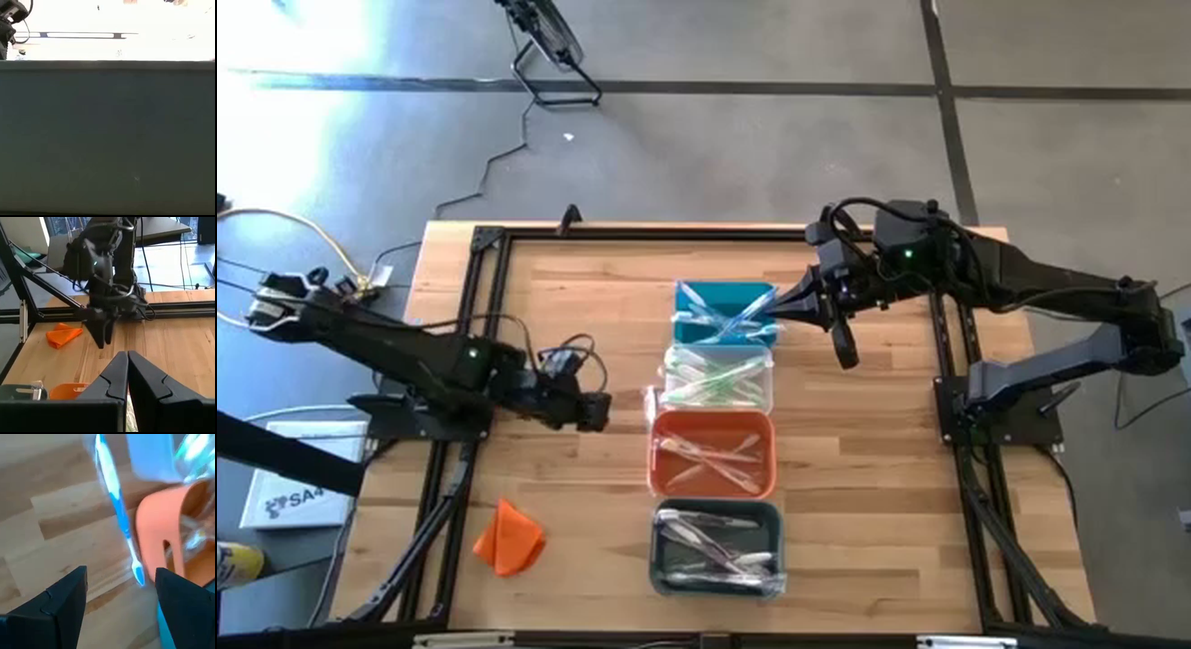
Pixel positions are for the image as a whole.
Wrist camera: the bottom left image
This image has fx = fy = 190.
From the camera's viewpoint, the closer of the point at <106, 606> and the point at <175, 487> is the point at <175, 487>.
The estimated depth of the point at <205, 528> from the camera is 254 mm.
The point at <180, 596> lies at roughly 76 mm from the camera.
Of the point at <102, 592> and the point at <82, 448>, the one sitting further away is the point at <102, 592>.
